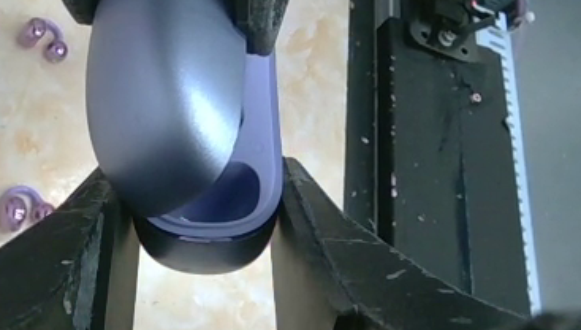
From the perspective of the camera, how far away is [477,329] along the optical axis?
0.233 feet

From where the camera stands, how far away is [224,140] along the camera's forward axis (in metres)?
0.109

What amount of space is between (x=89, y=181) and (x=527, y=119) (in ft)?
1.720

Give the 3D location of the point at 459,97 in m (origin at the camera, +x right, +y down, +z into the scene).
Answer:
(0.130, -0.054, 0.553)

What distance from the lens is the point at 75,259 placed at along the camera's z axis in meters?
0.089

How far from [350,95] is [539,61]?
0.216 meters

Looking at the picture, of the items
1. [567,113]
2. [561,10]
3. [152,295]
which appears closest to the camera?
[152,295]

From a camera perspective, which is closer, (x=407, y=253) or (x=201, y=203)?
(x=201, y=203)

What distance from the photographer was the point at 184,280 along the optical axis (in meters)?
0.387

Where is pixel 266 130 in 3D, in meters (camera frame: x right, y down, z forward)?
(-0.005, -0.006, 0.122)

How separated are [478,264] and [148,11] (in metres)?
0.431

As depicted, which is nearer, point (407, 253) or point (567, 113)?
point (407, 253)

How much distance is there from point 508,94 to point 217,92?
1.691 ft

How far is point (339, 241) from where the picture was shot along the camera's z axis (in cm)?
10.2

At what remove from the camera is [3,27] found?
1.229 ft

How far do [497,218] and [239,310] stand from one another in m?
0.225

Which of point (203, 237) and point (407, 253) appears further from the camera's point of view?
point (407, 253)

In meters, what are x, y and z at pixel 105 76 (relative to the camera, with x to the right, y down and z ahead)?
(-0.031, -0.015, 0.110)

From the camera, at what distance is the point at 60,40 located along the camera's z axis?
382 millimetres

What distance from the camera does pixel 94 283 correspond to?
0.096 m

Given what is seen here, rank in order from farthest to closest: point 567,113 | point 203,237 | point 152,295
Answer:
point 567,113 → point 152,295 → point 203,237

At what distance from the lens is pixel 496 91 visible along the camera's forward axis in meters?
0.579

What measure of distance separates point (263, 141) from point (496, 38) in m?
0.529
